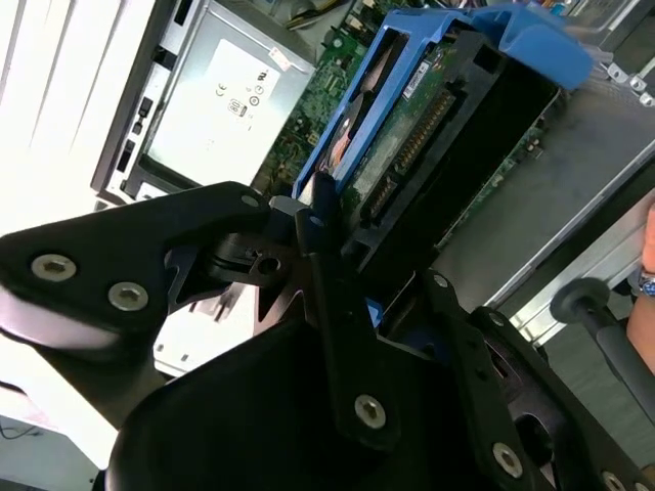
Query: Does the disk at (430, 132) appear deeper in the image than the surface at (612, 416)? Reply YES or NO.
Result: NO
Query: Looking at this photo, what's the depth of the surface at (46, 113)?
Result: Depth: 432 mm.
Query: Need depth of the surface at (594, 320) from the camera.
Result: It's about 539 mm away.
